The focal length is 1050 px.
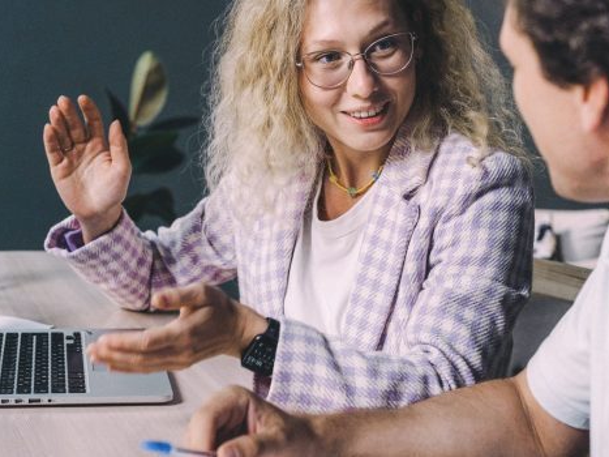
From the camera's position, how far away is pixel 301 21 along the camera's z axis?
1601 mm

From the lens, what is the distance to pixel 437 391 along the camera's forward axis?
126 cm

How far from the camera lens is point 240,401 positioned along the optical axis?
40.8 inches

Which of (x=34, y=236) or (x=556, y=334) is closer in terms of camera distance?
(x=556, y=334)

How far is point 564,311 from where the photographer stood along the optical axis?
211 centimetres

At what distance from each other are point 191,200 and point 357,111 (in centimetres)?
280

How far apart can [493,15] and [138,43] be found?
2.19m

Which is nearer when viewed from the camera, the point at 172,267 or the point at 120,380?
the point at 120,380

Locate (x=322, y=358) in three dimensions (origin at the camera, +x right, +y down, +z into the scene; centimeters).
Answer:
(2, 15, 124)

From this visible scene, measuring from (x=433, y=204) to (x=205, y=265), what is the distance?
0.55 metres

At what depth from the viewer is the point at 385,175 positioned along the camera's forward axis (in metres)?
1.55

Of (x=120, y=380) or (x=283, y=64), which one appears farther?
(x=283, y=64)

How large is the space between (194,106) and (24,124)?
0.68 meters

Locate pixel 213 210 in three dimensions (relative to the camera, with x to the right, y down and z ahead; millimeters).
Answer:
(-162, -31, 1849)

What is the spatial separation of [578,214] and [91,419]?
1.28 meters

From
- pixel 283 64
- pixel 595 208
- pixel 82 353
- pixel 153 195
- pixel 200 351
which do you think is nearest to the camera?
pixel 200 351

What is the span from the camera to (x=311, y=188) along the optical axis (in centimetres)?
169

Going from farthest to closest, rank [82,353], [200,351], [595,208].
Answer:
[595,208] > [82,353] > [200,351]

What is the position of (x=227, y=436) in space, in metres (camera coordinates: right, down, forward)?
(-0.08, 0.21, 1.03)

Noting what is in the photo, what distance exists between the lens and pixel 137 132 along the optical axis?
3.54m

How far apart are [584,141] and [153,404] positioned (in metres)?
0.62

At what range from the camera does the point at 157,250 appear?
6.06 ft

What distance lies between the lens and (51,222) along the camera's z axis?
4115mm
